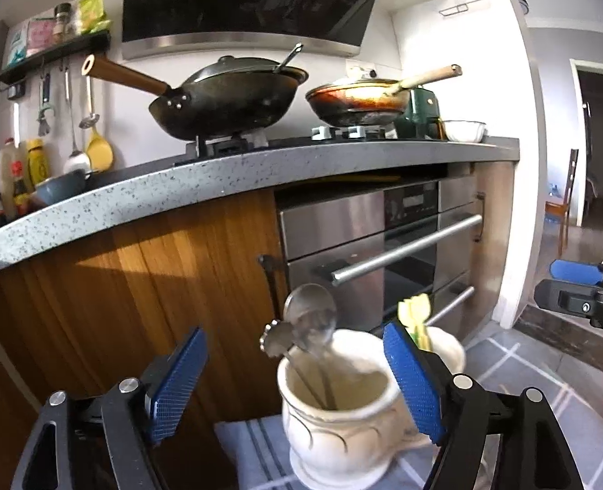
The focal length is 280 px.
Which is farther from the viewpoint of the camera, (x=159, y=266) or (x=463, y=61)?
(x=463, y=61)

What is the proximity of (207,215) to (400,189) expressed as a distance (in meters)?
0.352

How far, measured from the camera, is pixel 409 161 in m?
0.446

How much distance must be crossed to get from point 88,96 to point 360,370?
91.6cm

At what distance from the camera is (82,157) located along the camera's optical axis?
58.4cm

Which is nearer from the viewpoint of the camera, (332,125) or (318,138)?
(318,138)

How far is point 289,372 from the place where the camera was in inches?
6.94

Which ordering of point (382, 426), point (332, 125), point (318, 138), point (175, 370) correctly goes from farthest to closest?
point (332, 125) > point (318, 138) > point (382, 426) > point (175, 370)

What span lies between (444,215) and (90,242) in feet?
2.241

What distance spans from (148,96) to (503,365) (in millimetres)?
1066

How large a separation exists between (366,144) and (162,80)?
720mm

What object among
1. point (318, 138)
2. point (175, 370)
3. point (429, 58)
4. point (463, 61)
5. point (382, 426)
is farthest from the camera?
point (429, 58)

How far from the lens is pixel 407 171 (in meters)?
0.617

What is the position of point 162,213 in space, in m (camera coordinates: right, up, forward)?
(-0.163, 0.038, 0.296)

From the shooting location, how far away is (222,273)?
353mm

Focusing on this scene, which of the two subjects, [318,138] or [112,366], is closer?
[112,366]

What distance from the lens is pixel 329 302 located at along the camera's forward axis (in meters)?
0.195

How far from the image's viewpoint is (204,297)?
347 millimetres

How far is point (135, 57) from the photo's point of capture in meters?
0.595

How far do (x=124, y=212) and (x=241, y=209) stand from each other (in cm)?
15.0

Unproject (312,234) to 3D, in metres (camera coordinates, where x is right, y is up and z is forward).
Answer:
(0.016, 0.016, 0.413)

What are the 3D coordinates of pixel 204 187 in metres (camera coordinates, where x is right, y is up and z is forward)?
(-0.107, 0.064, 0.289)

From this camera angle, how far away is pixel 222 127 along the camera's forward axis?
0.506 meters
